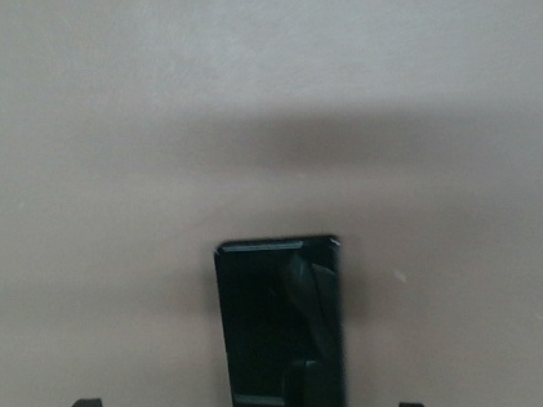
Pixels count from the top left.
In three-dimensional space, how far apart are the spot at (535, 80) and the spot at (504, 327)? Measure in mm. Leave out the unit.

140

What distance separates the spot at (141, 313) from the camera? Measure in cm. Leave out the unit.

30.7

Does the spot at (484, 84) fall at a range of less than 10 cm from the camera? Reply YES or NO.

NO.

